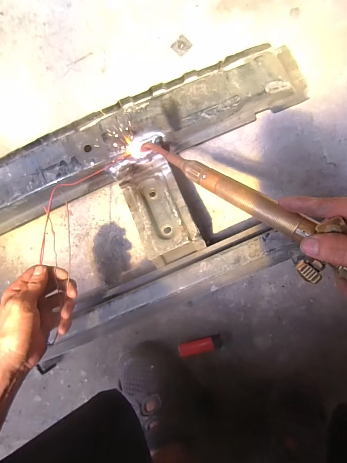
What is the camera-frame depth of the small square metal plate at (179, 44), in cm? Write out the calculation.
Edges: (187, 39), (175, 52)
Actual span parallel to the image plane ≈ 3.7 cm
Span in the image = sqrt((187 - 175)^2 + (52 - 39)^2) = 18 px
Focal length ≈ 280 px
Distance from the camera = focal length * actual span / span in the image = 280 * 3.7 / 18 = 57.6 cm
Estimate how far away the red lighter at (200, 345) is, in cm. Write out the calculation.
Edges: (178, 351), (221, 340)
Actual span parallel to the image plane ≈ 8.4 cm
Span in the image = sqrt((221 - 178)^2 + (351 - 340)^2) = 44 px
Distance from the camera = focal length * actual span / span in the image = 280 * 8.4 / 44 = 53.5 cm
